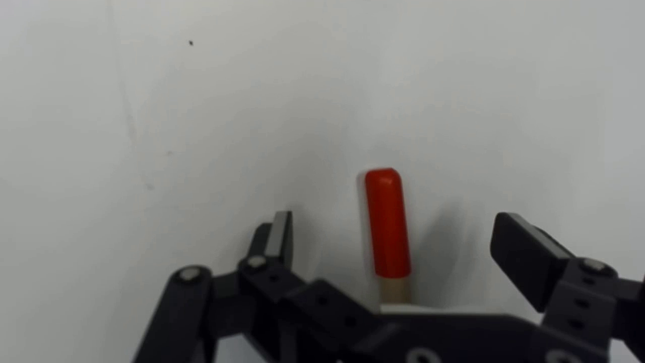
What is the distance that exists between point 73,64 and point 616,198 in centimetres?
26.2

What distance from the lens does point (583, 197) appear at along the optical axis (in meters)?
0.19

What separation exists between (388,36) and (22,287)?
0.614 ft

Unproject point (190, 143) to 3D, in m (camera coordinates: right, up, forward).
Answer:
(-0.056, 0.016, 0.156)

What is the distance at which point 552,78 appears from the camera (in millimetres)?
183

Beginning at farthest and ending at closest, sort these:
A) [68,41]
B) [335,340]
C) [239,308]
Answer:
[68,41]
[239,308]
[335,340]

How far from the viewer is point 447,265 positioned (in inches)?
7.14

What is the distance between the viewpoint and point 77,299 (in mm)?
154

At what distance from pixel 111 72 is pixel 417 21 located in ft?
0.44

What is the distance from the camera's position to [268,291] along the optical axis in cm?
10.3

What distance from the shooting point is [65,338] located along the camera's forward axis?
0.15 meters

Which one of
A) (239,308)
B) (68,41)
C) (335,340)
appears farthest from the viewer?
(68,41)

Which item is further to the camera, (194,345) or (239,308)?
(239,308)

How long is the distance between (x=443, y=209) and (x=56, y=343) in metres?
0.18

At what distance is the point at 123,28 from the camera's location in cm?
14.8

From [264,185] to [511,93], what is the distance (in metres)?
0.13

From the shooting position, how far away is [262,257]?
0.12m

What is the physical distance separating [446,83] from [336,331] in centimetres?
13.3

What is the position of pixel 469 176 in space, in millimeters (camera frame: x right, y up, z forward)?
(71, 2, 179)

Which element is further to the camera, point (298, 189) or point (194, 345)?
point (298, 189)

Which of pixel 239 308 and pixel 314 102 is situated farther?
pixel 314 102

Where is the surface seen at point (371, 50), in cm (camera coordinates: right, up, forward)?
(2.2, 5.9, 16.7)

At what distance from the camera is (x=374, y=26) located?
0.17 m
